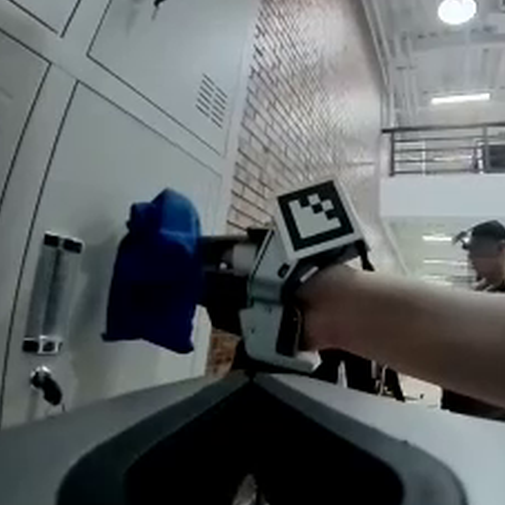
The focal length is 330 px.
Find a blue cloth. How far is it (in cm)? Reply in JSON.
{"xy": [154, 288], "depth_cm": 30.2}
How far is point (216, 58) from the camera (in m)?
0.50
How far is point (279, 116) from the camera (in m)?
1.73
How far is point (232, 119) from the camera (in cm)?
53.7
